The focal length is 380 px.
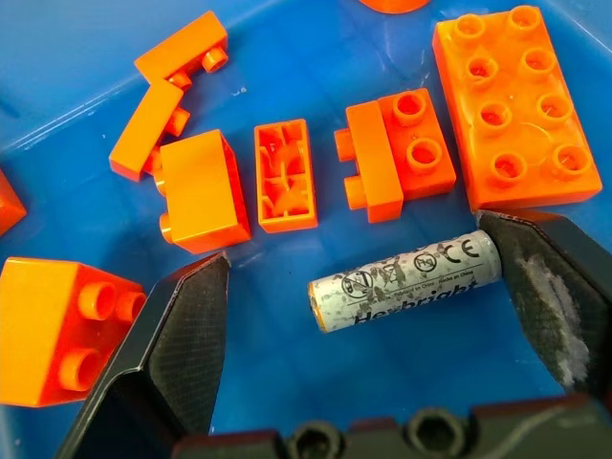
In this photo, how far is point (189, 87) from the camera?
0.134 m

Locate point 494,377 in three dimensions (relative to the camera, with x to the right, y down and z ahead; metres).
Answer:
(0.048, 0.037, 0.093)

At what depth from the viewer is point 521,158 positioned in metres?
0.093

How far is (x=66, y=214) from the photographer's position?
126mm

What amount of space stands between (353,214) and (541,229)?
0.163 feet

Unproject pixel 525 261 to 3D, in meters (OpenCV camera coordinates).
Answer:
(0.047, 0.007, 0.079)

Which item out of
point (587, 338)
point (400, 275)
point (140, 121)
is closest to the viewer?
point (587, 338)

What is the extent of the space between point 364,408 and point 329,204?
57mm

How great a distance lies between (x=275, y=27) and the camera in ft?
0.451

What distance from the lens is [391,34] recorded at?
0.129 metres

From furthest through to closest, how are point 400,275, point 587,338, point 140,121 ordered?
point 140,121, point 400,275, point 587,338

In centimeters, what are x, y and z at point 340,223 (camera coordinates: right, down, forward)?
(1.2, -0.2, 11.2)

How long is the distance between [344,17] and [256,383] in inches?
4.94

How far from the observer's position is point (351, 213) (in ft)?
0.368

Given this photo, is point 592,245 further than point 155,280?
No

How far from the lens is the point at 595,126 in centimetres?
10.9

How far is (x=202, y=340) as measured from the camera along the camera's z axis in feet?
0.261

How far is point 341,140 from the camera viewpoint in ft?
0.347

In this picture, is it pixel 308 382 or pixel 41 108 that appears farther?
pixel 41 108

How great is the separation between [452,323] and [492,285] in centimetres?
1.5

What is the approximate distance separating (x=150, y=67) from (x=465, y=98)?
10.1 cm

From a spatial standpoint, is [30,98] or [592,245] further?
[30,98]

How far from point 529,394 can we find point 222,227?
8.7 cm
